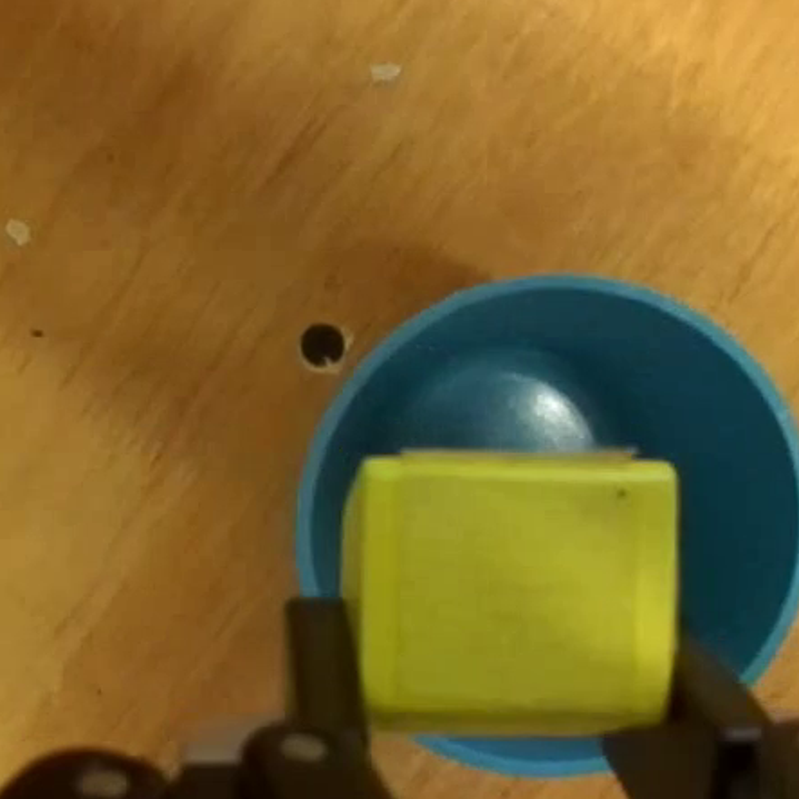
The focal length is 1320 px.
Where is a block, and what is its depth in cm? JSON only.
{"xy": [516, 590], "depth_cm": 15.1}
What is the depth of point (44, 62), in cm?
28.0
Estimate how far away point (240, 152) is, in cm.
28.0
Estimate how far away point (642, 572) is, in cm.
15.0
